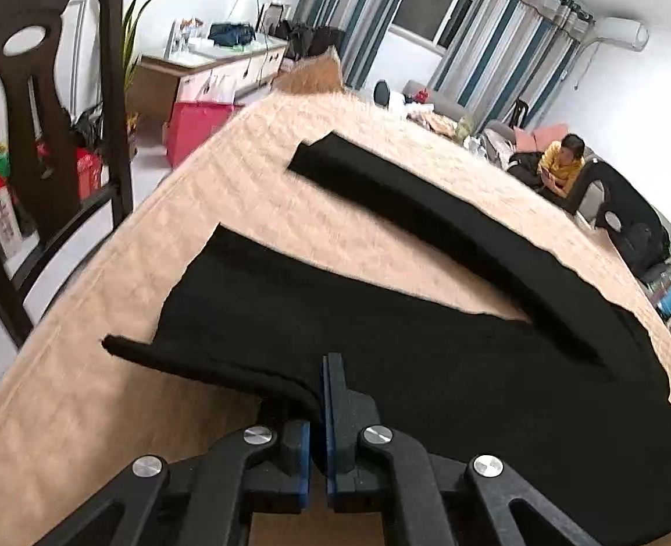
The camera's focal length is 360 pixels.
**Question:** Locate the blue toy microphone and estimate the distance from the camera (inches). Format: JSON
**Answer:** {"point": null, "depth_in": null}

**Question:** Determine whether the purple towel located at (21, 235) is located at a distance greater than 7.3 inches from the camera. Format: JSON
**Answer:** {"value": null}

**Question:** Find the depth of the dark wooden chair located at (29, 131). Answer in inches. Format: JSON
**Answer:** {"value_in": 13}

**Question:** How much deeper does the beige quilted cover located at (215, 195) sit in the image than the spot at (384, 447), in inches? Format: JSON
**Answer:** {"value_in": 8}

